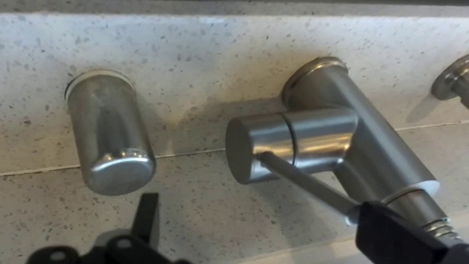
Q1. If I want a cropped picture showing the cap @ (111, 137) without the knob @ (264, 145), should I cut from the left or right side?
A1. right

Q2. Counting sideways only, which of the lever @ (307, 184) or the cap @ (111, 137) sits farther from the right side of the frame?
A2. the cap

